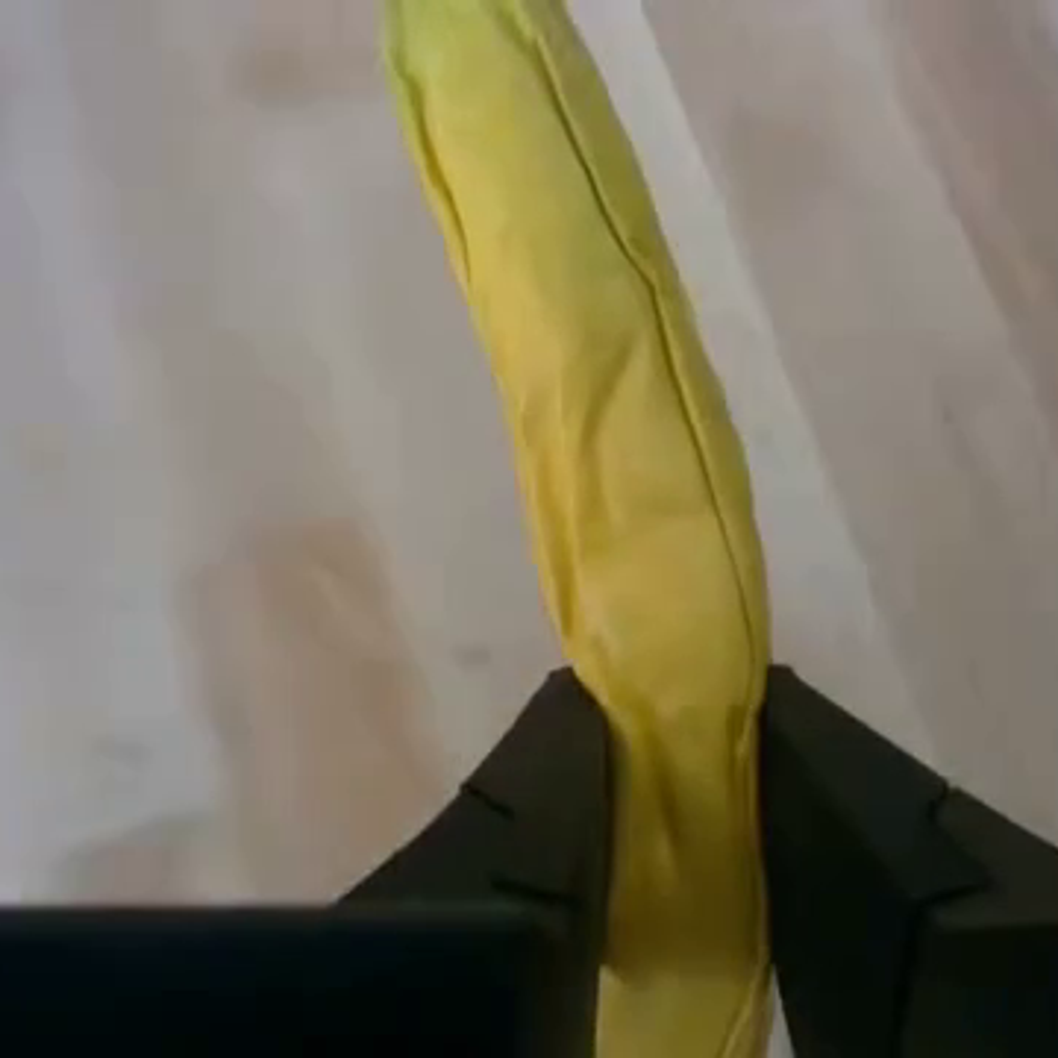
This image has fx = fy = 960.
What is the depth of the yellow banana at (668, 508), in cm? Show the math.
Actual span: about 2.3 cm
Opposite edges: (534, 537), (747, 492)
Span in the image = sqrt((747 - 534)^2 + (537 - 492)^2) = 218 px
Depth = focal length * actual span / span in the image = 960 * 2.3 / 218 = 10.1 cm
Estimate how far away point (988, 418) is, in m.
0.186
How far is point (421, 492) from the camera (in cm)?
19.4
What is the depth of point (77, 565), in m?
0.198
